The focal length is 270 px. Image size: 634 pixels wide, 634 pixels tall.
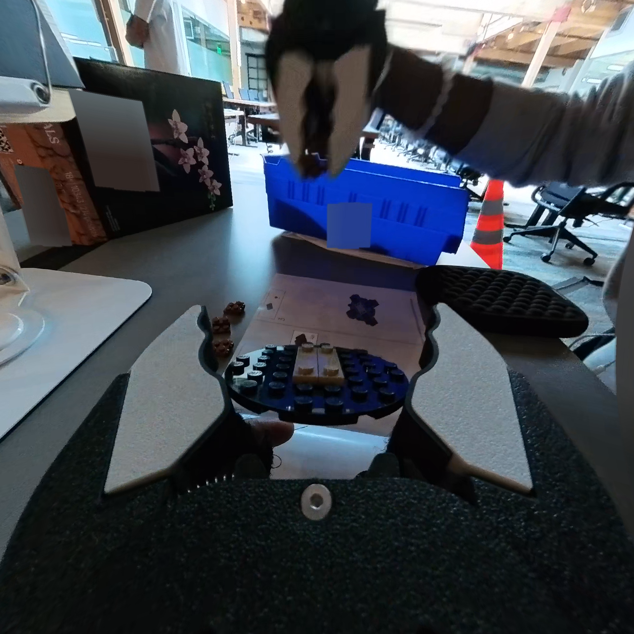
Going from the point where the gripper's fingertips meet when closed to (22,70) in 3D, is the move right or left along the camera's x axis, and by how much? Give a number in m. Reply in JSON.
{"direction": "left", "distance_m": 0.205}

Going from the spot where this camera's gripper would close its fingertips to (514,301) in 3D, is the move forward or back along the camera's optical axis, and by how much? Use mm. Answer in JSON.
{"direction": "forward", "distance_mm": 162}

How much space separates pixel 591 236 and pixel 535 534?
4.164 metres

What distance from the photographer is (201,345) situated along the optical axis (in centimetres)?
9.5

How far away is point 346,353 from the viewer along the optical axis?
12.7 cm

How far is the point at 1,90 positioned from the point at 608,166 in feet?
1.759

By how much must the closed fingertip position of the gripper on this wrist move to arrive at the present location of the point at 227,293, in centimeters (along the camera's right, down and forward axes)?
(-10.0, -1.7, 15.1)

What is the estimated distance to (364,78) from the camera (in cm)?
18.4

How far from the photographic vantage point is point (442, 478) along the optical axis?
2.52 inches

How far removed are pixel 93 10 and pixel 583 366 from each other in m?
5.827

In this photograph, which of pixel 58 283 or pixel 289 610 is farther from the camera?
pixel 58 283

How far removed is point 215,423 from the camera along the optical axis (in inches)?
2.69

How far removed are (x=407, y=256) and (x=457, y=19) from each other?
24.142 feet

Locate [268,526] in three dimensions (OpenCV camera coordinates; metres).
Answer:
(-0.008, 0.037, 0.047)

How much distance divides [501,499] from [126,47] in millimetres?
5211

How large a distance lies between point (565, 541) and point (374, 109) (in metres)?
0.372

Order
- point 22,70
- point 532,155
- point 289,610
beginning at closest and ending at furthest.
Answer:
point 289,610
point 22,70
point 532,155

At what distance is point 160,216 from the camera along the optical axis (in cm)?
41.7

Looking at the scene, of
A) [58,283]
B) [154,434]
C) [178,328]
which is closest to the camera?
[154,434]

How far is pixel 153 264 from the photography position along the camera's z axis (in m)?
0.331

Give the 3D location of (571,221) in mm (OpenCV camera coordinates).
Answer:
(2548, -957, 2663)

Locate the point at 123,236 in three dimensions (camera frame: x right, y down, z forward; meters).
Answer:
(-0.278, -0.115, 0.384)

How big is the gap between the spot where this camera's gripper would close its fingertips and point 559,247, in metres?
3.433

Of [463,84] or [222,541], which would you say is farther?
[463,84]

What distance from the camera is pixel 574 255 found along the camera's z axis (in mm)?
2439

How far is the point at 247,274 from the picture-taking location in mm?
333

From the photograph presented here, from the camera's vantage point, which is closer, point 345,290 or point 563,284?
point 345,290
